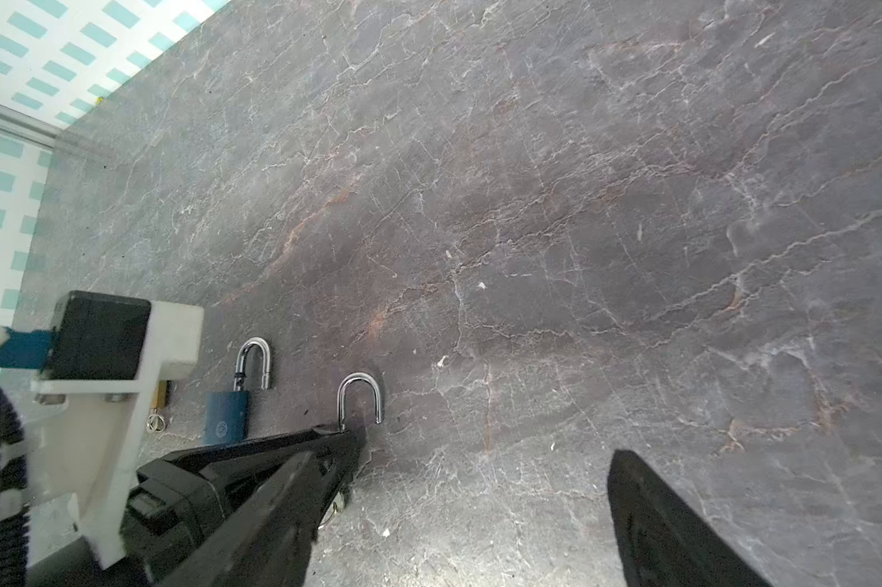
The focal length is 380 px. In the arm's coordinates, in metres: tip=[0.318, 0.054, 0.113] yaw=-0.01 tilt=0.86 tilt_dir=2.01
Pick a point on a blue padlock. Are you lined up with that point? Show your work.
Blue padlock: pixel (226, 415)
Going straight down, the gripper lands at: (557, 432)
Gap right in the picture ≈ -0.239 m
Gap up in the picture ≈ 0.003 m
Picture right, in the arm's axes = (cos(yaw), sin(yaw)) = (cos(-0.01), sin(-0.01)) = (1.000, -0.010)
Picture up, in the arm's axes = (-sin(yaw), cos(yaw)) = (0.010, 1.000)
Move = gap right × picture right + gap up × picture up = -0.239 × (1.000, -0.010) + 0.003 × (0.010, 1.000) = (-0.239, 0.005) m
Goal = tip + move = (0.318, 0.054) + (-0.239, 0.005) = (0.079, 0.059) m
Distance to move = √((-0.239)² + 0.005²) = 0.239 m
Lined up (within 0.02 m)? 0.239 ≥ 0.02, so no
